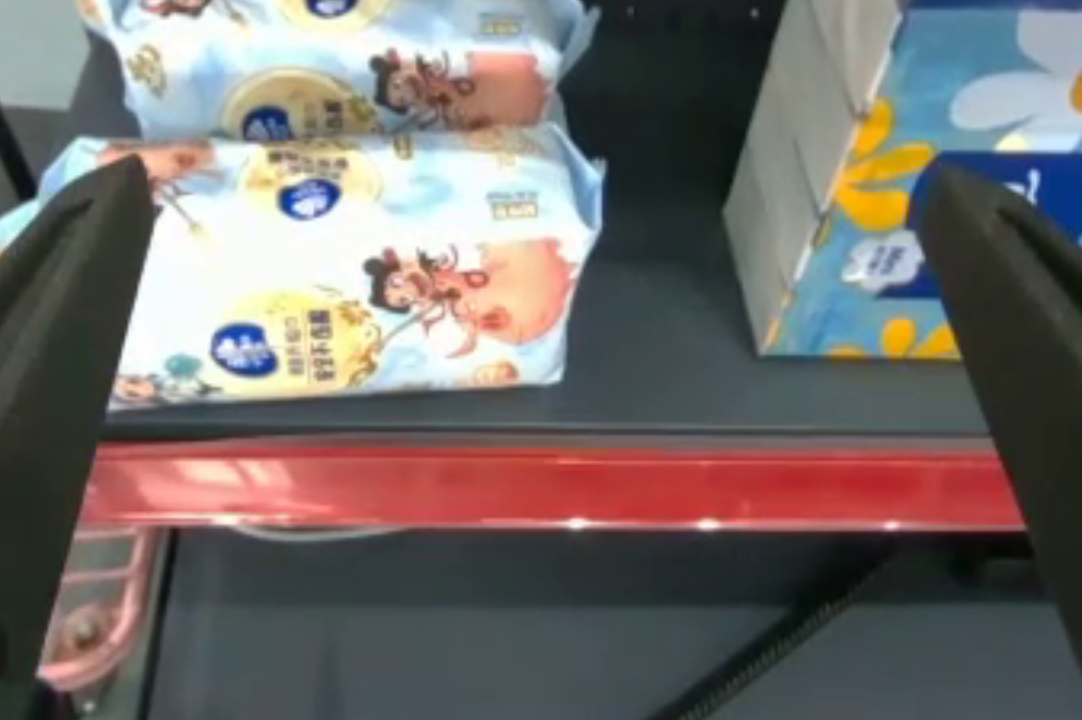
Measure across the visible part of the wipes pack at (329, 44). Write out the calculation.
Real span ≈ 22.1 cm
Endpoints: (116, 44), (584, 44)
Span in the image = 584 − 116 = 468 px
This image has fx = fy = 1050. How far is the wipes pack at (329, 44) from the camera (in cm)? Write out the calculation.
Distance from the camera = focal length × real span / span in the image = 1050 × 22.1 / 468 = 49.6 cm
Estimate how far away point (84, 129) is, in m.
0.59
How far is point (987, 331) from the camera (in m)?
0.12
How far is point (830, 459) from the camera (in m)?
0.47
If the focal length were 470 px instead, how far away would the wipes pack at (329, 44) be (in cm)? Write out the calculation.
Distance from the camera = focal length × real span / span in the image = 470 × 22.1 / 468 = 22.2 cm
